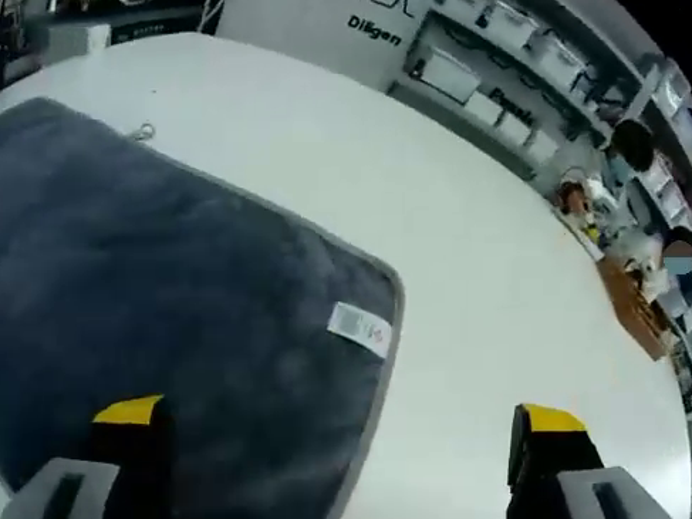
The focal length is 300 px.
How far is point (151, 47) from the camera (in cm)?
55.1
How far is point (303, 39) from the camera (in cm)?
198.7
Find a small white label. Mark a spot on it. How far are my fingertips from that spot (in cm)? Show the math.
Where the fingertips would meet: pixel (357, 391), depth ≈ 12.8 cm
Small white label: pixel (351, 323), depth ≈ 23.0 cm
Forward = object depth − fingertip depth = 23.0 − 12.8 = 10.2 cm
Right of the fingertips ≈ 0.4 cm
Down from the fingertips ≈ -1.3 cm
Total distance = √(forward² + right² + down²) = √(10.2² + 0.4² + (-1.3)²) = 10.3 cm
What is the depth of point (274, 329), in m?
0.202
